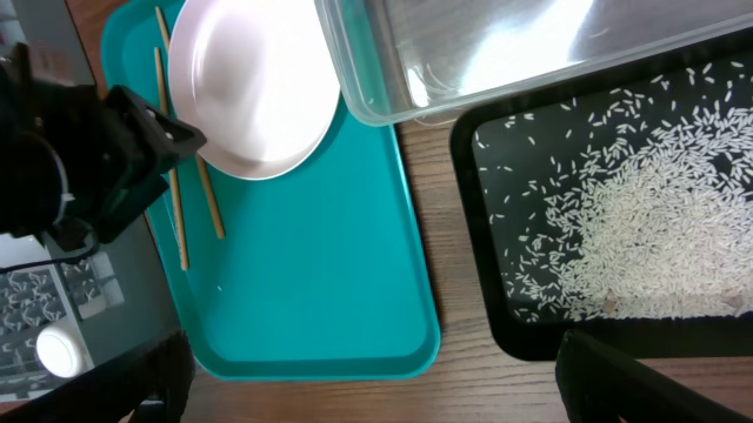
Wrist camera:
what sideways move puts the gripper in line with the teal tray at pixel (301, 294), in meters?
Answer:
That's 0.073 meters to the left.
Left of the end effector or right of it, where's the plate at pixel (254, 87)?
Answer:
From what I can see, left.
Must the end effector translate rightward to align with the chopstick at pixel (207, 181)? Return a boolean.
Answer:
False
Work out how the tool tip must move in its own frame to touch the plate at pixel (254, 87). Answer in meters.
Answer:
Measured from the fingertips in the end effector's frame, the plate at pixel (254, 87) lies 0.113 meters to the left, 0.028 meters up and 0.299 meters forward.
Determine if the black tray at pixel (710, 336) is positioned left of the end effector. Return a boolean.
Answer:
False
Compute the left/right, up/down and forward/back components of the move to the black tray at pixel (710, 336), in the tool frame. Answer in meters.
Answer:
It's 0.226 meters to the right, 0.112 meters down and 0.126 meters forward.
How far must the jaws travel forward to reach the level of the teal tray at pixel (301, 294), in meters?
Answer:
Looks like 0.242 meters.
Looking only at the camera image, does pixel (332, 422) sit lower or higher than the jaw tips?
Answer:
Pixel (332, 422) is lower in the camera image.
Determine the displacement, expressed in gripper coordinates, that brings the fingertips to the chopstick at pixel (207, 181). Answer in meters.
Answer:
The fingertips will meet the chopstick at pixel (207, 181) after a gripper-frame move of 0.175 meters to the left, 0.067 meters down and 0.301 meters forward.
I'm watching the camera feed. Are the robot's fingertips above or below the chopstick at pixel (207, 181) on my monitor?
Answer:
The robot's fingertips appear below the chopstick at pixel (207, 181) in the image.
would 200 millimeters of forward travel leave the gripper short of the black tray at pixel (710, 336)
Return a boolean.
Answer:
False
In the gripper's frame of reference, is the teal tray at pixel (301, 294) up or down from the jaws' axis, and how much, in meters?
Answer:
The up/down offset of the teal tray at pixel (301, 294) from the tool axis, in the end effector's frame, is 0.166 meters down.
